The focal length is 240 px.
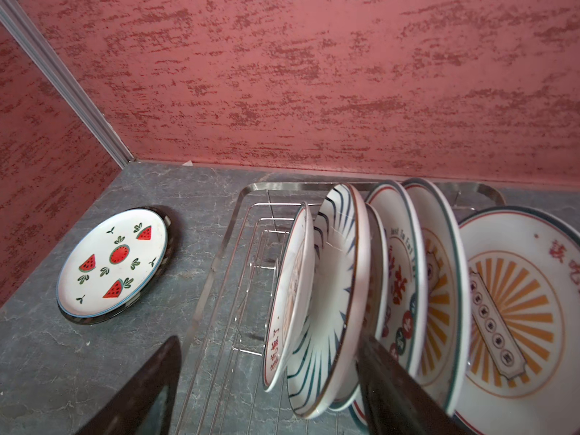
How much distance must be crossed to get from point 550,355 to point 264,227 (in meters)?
0.351

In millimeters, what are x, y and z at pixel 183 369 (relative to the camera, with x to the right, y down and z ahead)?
(-38, 50, 84)

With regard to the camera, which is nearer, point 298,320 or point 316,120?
point 298,320

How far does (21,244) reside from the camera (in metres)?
0.484

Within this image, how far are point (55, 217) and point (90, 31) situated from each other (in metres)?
0.401

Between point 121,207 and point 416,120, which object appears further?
point 121,207

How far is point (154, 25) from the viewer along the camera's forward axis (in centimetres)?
38.0

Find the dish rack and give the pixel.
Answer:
(216, 280)

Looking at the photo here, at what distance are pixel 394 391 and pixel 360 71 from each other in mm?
390

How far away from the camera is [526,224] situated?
218mm

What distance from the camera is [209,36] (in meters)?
0.373

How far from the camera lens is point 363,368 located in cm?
8.1

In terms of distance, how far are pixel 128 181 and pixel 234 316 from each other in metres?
0.480

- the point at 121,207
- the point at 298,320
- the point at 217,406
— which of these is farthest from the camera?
the point at 121,207

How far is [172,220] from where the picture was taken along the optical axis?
49.4 centimetres

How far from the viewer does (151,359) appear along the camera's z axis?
7.6cm

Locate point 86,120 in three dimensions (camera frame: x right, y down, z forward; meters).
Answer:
(-0.524, -0.233, 0.571)

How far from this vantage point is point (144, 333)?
360 mm
